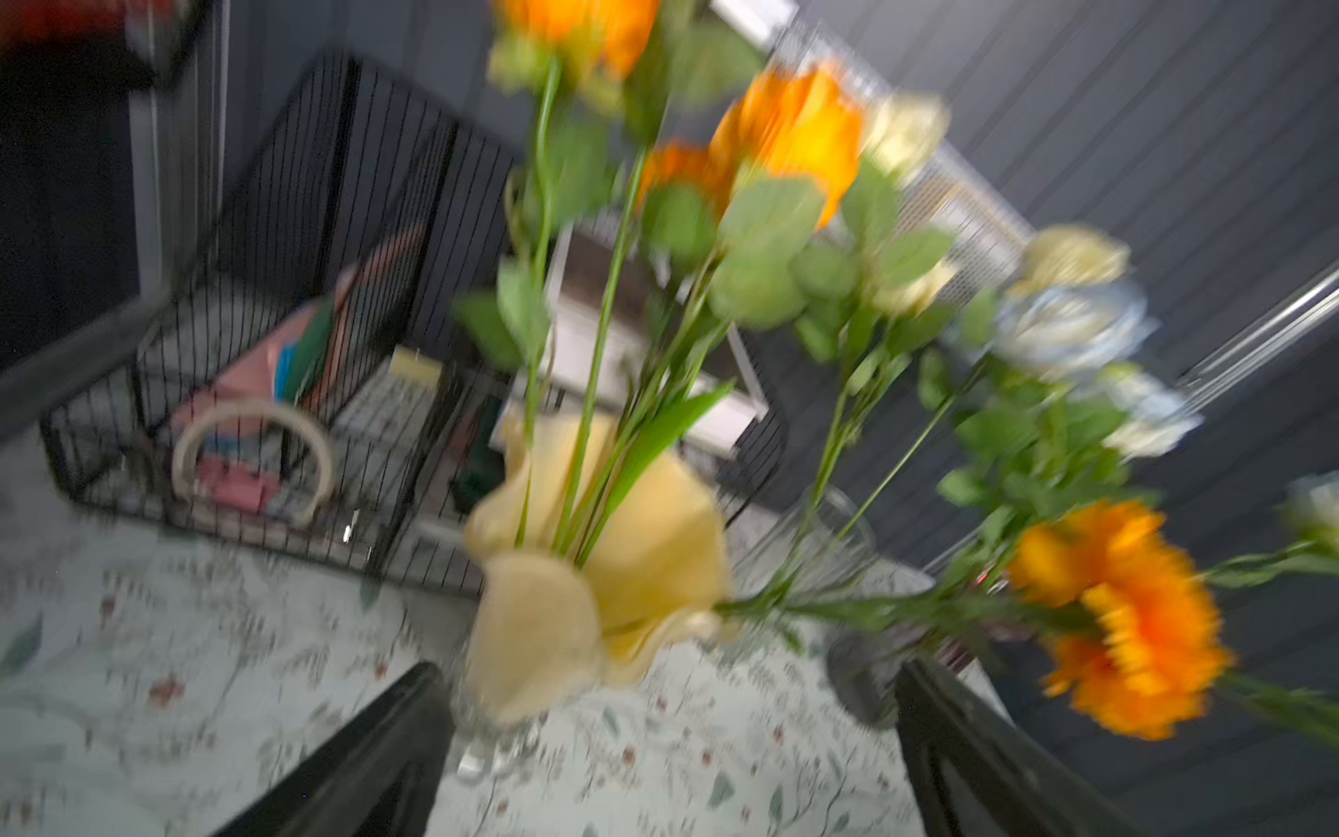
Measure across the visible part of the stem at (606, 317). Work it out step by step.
Real span ~ 20.4 cm
Opposite edges: (559, 543), (641, 151)
Span in the image = sqrt((641 - 559)**2 + (543 - 151)**2) = 400 px
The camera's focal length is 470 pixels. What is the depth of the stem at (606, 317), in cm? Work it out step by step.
Distance from the camera = focal length * real span / span in the image = 470 * 20.4 / 400 = 24.0 cm
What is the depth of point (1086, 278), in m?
0.37
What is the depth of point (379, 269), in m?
0.40
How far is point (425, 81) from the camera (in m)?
0.44
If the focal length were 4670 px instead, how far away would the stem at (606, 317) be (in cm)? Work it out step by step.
Distance from the camera = focal length * real span / span in the image = 4670 * 20.4 / 400 = 238.2 cm
